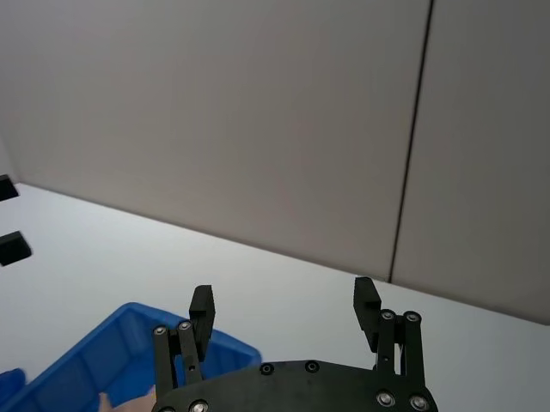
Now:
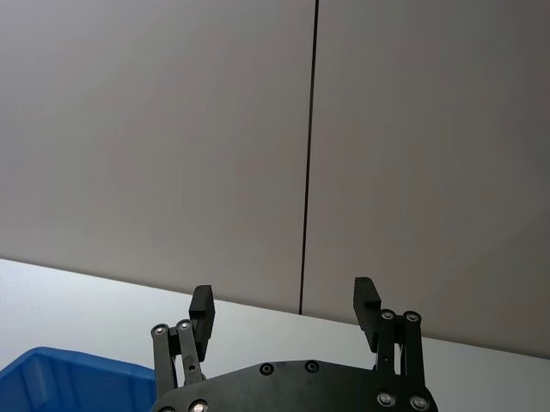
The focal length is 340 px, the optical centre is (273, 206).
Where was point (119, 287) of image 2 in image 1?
[201, 239]
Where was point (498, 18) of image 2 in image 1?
out of view
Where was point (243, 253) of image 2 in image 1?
[329, 213]
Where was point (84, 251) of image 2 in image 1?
[168, 202]
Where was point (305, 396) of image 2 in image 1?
on the gripper
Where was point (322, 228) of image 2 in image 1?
[425, 190]
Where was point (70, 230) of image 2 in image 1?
[154, 182]
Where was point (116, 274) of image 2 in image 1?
[198, 226]
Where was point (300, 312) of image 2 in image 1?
[389, 280]
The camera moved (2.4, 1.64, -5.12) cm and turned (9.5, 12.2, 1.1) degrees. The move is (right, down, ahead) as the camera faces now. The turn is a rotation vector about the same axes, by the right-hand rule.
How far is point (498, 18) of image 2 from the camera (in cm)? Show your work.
Match in image 1: out of view, so can't triangulate
Depth by eye ≈ 36.1 cm
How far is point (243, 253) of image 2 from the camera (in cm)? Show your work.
Match in image 1: (329, 213)
Lens distortion: small
Corrected for the turn = (329, 213) rotated by (-9.5, -12.2, -1.1) degrees = (257, 269)
Shift in y = 269 - 253 = 16 px
Pixels from centre = 269 - 206 = 63 px
Depth = (focal length * move down - pixels from centre * move ahead) / shift = (340 * 1.64 - 63 * (-5.12)) / 16 = (557.6 - (-322.56)) / 16 = 880.16 / 16 = 55.0 cm
